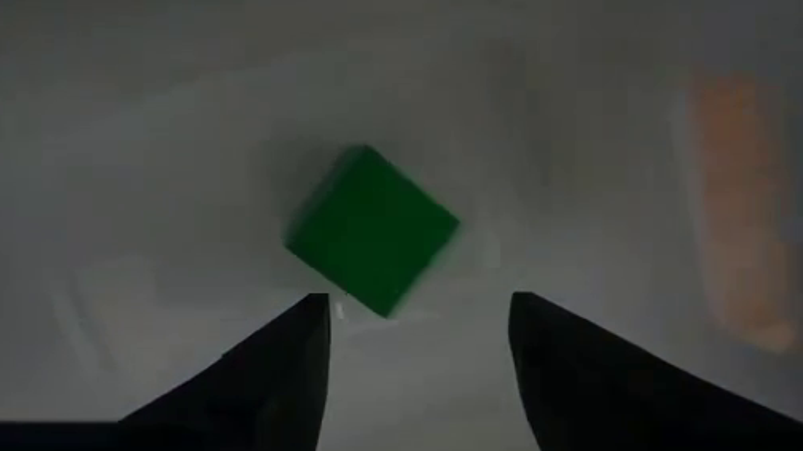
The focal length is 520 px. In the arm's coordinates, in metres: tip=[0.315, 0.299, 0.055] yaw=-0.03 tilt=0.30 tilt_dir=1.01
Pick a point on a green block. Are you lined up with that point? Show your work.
Green block: at (370, 231)
Where the gripper would land: (408, 301)
Offset right in the picture ≈ -0.010 m
Offset up in the picture ≈ 0.018 m
Picture right, in the arm's axes = (cos(yaw), sin(yaw)) = (cos(-0.03), sin(-0.03)) = (1.000, -0.030)
Picture up, in the arm's axes = (-sin(yaw), cos(yaw)) = (0.030, 1.000)
Move = offset right × picture right + offset up × picture up = -0.010 × (1.000, -0.030) + 0.018 × (0.030, 1.000) = (-0.009, 0.018) m
Goal = tip + move = (0.315, 0.299) + (-0.009, 0.018) = (0.306, 0.317) m
Distance to move = √((-0.009)² + 0.018²) = 0.02012 m
Lined up (within 0.02 m)? 0.02012 ≥ 0.02, so no
